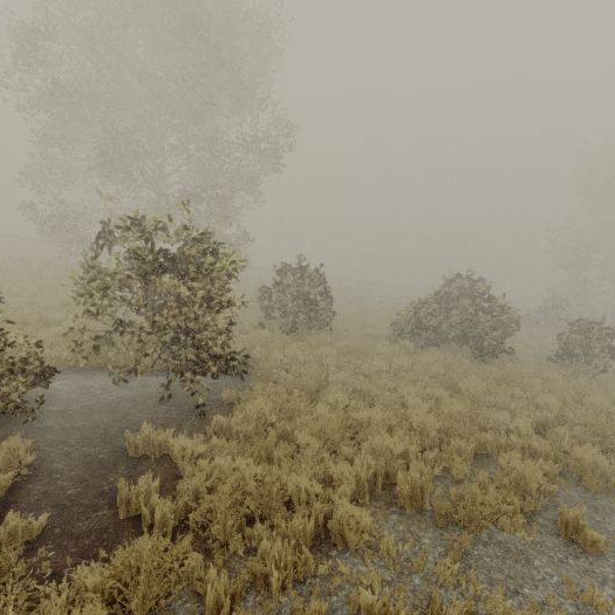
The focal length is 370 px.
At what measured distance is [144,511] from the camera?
4322 millimetres

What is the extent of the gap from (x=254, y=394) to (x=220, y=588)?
4253 millimetres

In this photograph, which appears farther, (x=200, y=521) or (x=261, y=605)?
(x=200, y=521)

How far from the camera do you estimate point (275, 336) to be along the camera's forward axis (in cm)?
1303

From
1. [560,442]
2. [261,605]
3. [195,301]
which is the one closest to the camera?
[261,605]

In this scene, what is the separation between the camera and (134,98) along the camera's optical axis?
23017 mm

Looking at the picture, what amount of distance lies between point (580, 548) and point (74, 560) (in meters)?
5.83

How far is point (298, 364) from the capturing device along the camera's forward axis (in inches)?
422

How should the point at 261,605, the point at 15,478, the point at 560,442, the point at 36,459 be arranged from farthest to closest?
the point at 560,442
the point at 36,459
the point at 15,478
the point at 261,605

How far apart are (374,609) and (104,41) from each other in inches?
915

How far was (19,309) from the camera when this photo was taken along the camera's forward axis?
10.2 metres

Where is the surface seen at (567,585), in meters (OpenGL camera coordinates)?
(2.85, -3.04, -4.06)

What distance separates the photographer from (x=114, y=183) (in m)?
19.5

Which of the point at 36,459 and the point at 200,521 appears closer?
the point at 200,521

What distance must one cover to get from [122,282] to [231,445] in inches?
151

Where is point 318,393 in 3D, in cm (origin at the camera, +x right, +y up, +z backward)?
(27, -202, -891)

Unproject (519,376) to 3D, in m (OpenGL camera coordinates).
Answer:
(6.67, -2.17, -11.51)

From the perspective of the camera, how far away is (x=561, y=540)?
4788 mm

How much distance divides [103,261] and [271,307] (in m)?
19.1

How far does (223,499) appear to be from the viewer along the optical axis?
419cm

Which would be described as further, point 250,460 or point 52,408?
point 52,408

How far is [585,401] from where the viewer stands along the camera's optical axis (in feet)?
34.1

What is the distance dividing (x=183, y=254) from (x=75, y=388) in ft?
11.3
